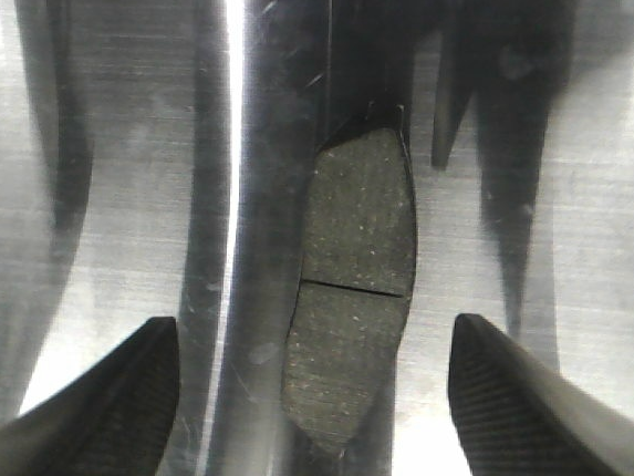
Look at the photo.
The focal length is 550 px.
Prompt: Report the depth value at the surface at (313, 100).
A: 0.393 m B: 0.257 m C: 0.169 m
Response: C

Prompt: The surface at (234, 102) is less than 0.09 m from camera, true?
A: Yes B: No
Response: B

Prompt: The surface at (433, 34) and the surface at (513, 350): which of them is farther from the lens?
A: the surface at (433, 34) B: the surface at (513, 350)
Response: A

